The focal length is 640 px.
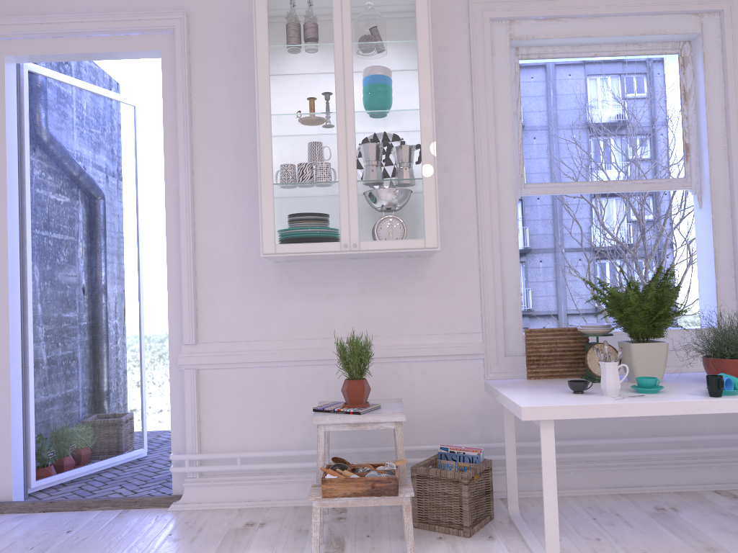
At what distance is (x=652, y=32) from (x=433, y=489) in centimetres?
262

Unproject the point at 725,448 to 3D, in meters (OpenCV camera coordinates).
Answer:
(1.79, 0.87, 3.22)

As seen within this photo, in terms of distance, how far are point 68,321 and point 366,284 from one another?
1850 millimetres

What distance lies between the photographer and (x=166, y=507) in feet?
10.7

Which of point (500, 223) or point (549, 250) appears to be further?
point (549, 250)

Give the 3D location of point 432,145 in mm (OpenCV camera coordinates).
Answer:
(290, -601, 2935)

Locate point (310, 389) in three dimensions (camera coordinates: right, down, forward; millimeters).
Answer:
(-299, 581, 3291)

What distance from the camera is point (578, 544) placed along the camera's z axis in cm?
258

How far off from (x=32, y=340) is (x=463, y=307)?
2.38m

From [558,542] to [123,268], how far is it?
3146 millimetres

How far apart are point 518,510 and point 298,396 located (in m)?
1.20

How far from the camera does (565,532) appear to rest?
2718mm

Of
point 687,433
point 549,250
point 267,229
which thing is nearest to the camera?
point 267,229

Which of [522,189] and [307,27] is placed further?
[522,189]

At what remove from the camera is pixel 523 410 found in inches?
89.7

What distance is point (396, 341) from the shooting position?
3.29 meters

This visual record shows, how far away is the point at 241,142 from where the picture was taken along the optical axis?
3.33 m

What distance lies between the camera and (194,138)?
334 centimetres

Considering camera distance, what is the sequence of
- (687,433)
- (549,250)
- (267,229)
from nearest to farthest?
(267,229) < (687,433) < (549,250)

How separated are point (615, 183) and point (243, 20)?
7.11 feet

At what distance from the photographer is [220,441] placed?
3282 millimetres

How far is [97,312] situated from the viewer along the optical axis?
3993 mm

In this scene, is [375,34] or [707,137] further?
[707,137]
